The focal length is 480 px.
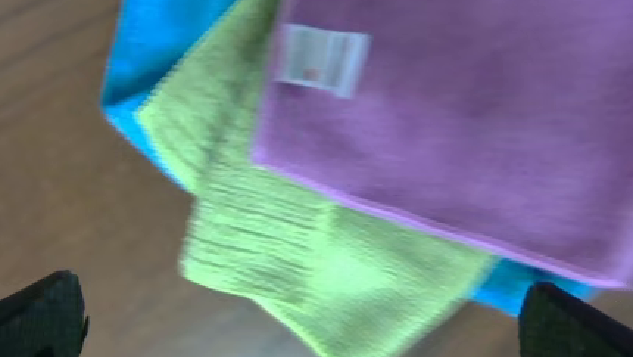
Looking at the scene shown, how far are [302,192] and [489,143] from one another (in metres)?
0.07

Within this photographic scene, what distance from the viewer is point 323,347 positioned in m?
0.19

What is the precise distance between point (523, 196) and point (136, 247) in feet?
0.53

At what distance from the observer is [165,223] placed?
0.695 feet

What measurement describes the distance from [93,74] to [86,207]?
0.06 meters

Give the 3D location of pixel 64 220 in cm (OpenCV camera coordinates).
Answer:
(-11.6, 1.9, 21.6)

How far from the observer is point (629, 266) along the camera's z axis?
6.60 inches

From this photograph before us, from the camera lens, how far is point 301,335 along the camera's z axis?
0.19m

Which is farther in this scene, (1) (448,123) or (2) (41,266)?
(2) (41,266)

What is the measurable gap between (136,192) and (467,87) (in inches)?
5.76

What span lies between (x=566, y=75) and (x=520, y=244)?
0.199ft

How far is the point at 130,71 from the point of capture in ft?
0.65

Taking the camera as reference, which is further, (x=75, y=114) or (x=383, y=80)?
(x=75, y=114)

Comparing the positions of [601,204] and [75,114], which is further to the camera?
[75,114]

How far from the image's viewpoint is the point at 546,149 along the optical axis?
0.17 metres

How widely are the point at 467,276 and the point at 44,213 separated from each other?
185mm

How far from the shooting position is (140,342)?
0.21 m

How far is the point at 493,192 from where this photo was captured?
17.2 cm

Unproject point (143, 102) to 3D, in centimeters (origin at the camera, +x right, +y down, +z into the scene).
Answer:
(-6.8, -3.0, 18.4)

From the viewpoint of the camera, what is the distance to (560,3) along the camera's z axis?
16.3cm

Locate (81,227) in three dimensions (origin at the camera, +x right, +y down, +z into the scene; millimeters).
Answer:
(-107, 22, 216)
